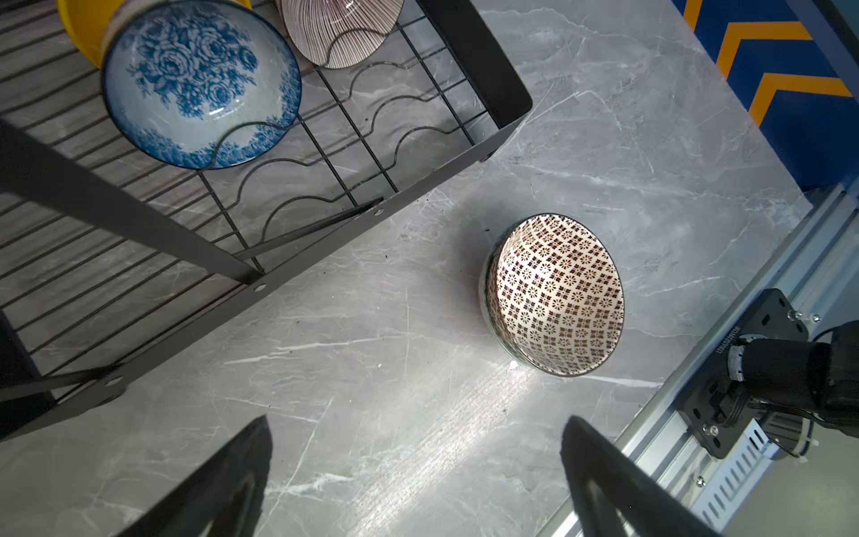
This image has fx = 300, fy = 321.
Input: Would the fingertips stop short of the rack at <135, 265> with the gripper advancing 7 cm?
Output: Yes.
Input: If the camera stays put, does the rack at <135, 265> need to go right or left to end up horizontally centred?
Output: Right.
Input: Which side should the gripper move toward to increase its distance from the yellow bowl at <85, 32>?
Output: Right.
